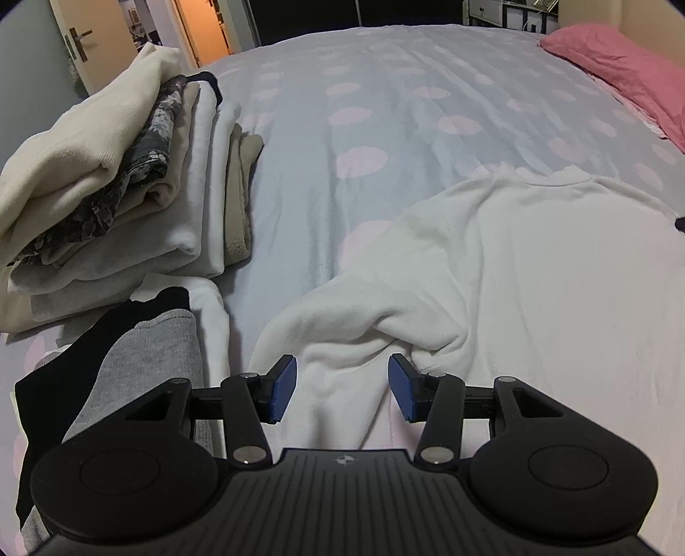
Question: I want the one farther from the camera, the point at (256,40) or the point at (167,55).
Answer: the point at (256,40)

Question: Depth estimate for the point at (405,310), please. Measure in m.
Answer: 0.215 meters

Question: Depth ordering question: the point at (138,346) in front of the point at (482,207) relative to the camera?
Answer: yes

